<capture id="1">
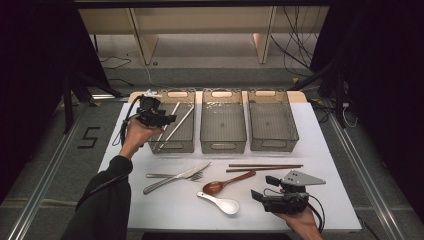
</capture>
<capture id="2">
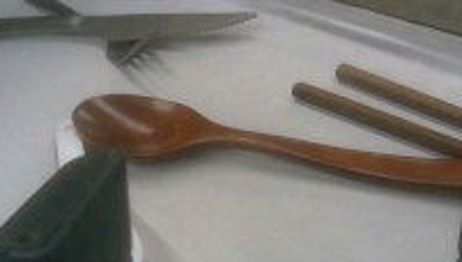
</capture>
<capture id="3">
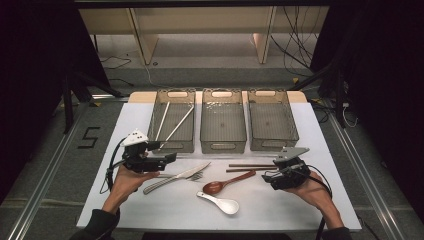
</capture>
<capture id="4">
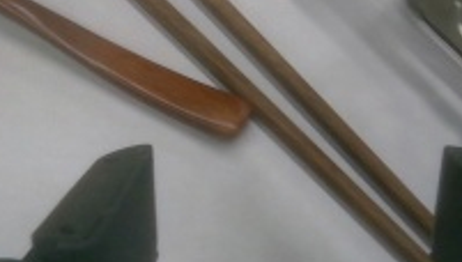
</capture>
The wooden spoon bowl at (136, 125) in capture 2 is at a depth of 0.23 m.
